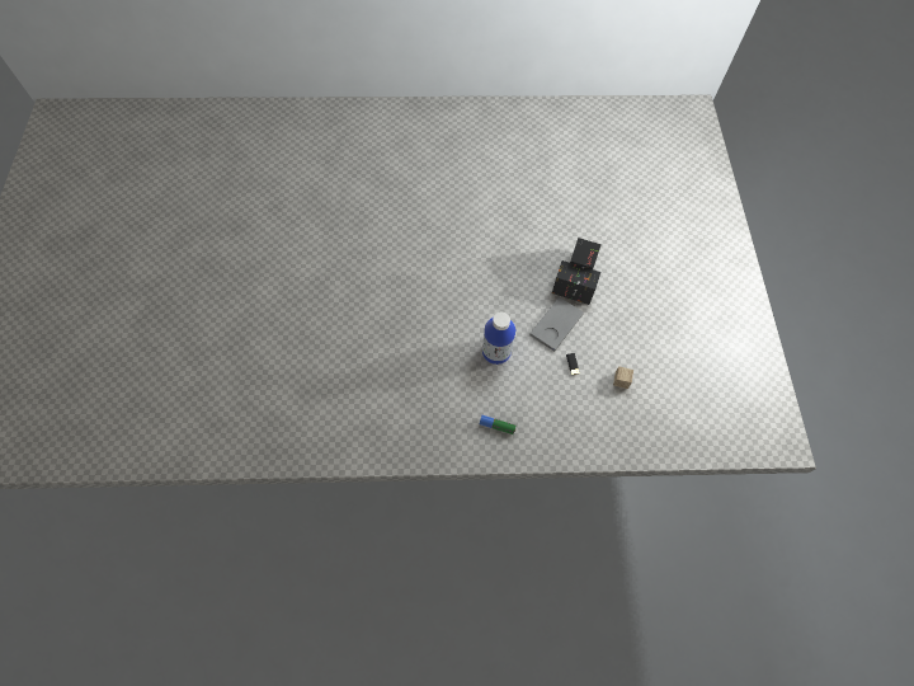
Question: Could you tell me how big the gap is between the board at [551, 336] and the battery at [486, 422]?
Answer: 17 cm

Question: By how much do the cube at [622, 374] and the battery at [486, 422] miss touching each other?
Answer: 21 cm

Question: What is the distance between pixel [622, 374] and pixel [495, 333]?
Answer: 26 cm

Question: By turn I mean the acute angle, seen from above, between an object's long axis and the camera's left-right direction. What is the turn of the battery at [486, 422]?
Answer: 18°

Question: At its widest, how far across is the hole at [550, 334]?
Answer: 3 cm

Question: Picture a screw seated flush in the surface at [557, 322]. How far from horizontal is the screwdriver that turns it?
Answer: 89°

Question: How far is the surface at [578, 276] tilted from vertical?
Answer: 88°

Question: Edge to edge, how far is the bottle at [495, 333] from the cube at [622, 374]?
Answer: 20 cm

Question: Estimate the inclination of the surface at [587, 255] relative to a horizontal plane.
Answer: 27°

